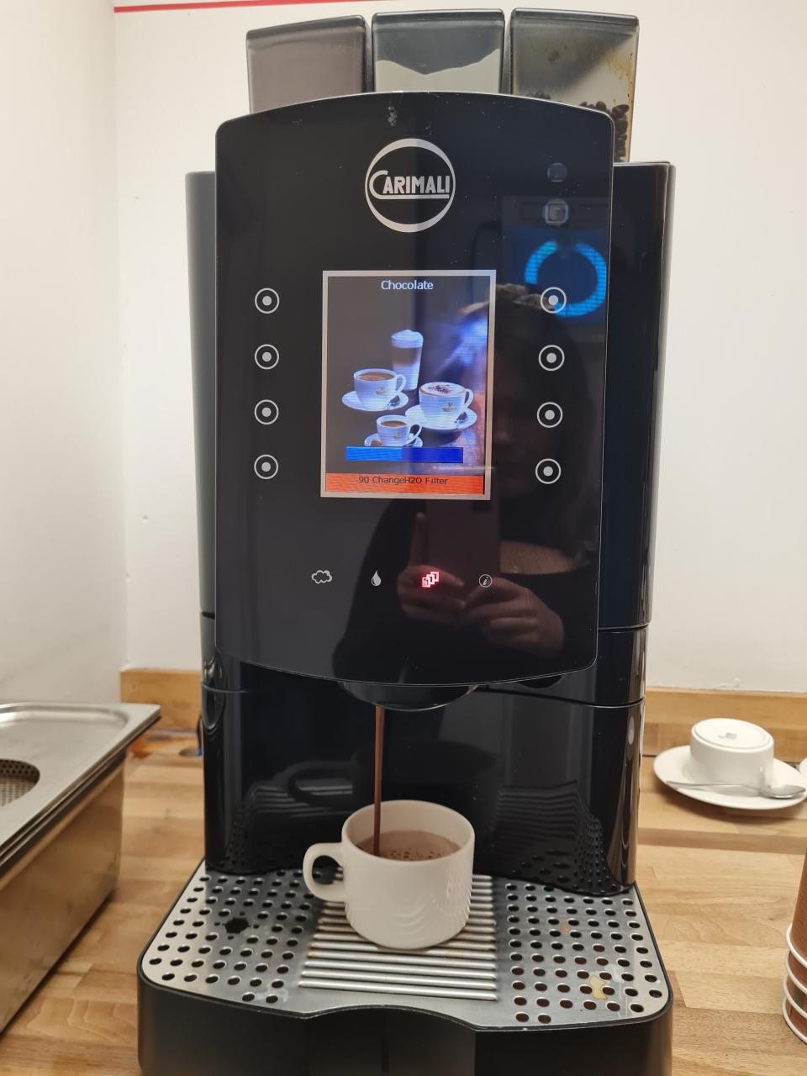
closest between the black side panel of machine at pixel (635, 391) and the spot at pixel (151, 828) = the black side panel of machine at pixel (635, 391)
the glossy black front panel at pixel (530, 417) camera range = 70.7 centimeters
the white ceramic cup at pixel (399, 881) camera depth = 74.6 centimeters
the perforated metal drip tray at pixel (448, 980) z distance from camera = 72.9 centimeters
camera range to the spot at pixel (368, 515) = 71.3 centimeters
the spot at pixel (237, 530) depth = 74.0 centimeters
